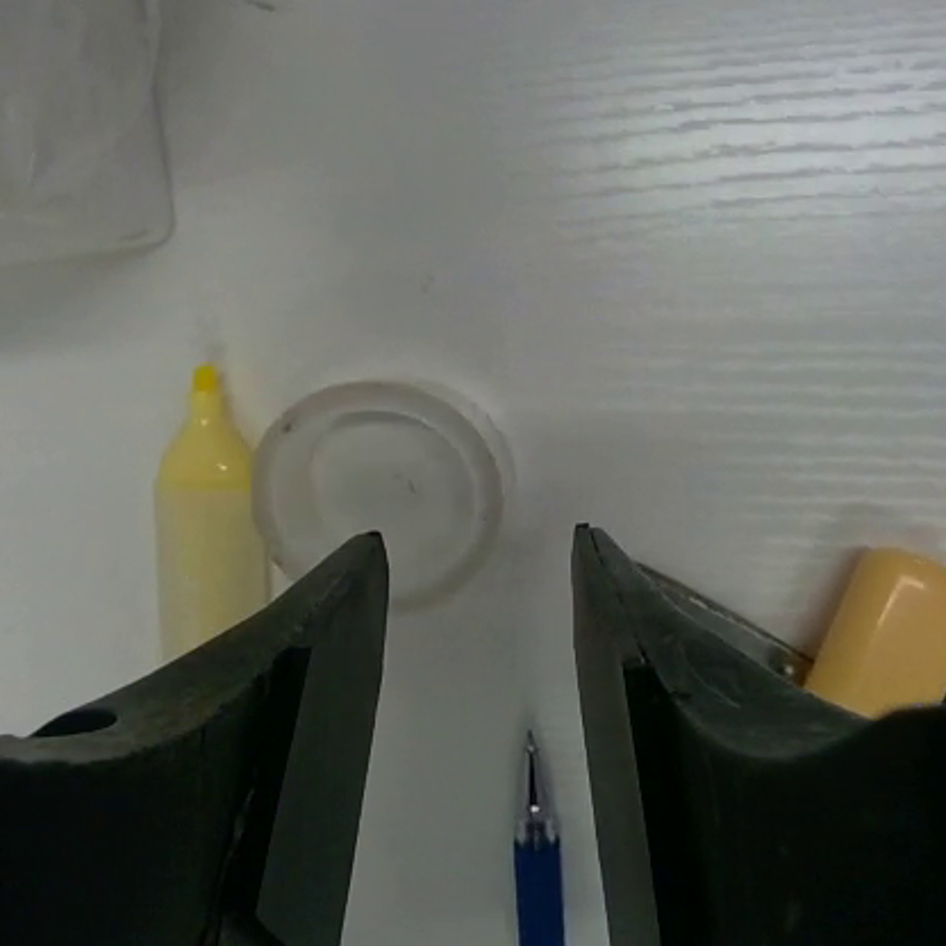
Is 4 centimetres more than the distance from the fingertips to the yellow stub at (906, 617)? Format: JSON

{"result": false}

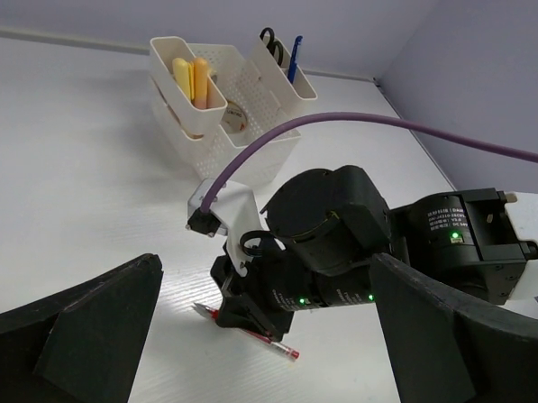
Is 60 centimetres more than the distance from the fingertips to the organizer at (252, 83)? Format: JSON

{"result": true}

